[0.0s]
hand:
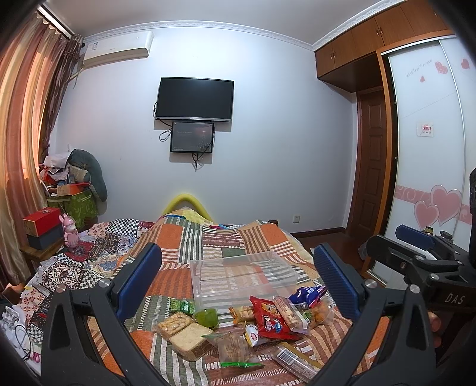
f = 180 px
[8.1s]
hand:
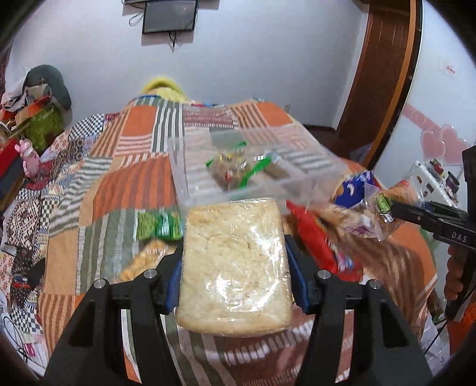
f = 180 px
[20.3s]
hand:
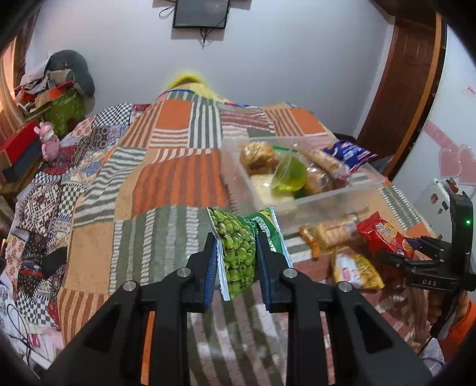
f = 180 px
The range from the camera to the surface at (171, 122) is 55 cm.
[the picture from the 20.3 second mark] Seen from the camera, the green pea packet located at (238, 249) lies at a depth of 11 cm.
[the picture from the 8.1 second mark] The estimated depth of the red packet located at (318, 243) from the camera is 16 cm.
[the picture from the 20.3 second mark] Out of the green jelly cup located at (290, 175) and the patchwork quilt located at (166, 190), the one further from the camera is the patchwork quilt.
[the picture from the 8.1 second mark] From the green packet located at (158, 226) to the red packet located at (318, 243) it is 19 cm.
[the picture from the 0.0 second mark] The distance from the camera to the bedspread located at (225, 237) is 92 cm.
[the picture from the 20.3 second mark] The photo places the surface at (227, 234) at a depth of 10 cm.
